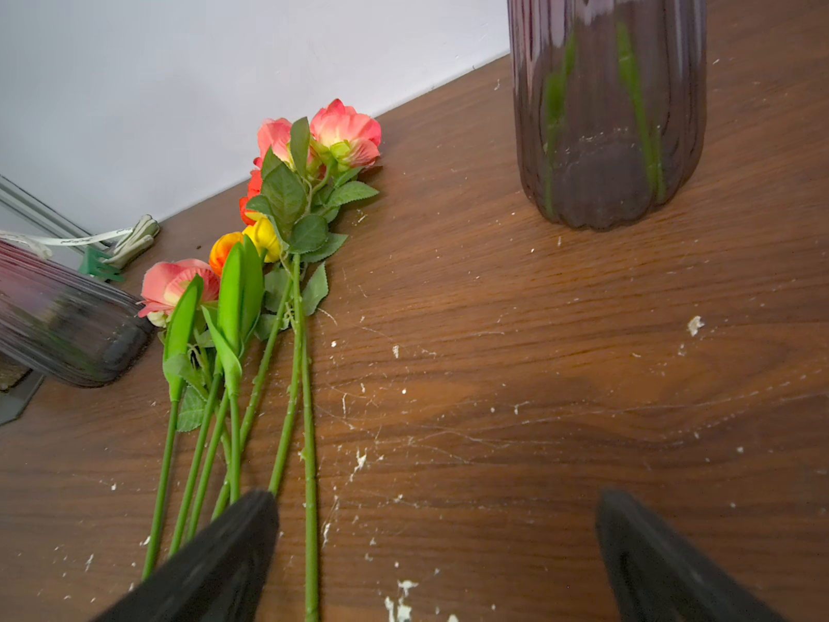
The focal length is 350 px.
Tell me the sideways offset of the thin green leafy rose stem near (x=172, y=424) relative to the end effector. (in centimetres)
20.6cm to the left

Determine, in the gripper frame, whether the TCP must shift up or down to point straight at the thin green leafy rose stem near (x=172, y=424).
down

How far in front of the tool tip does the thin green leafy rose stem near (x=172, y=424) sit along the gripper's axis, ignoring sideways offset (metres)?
0.157m

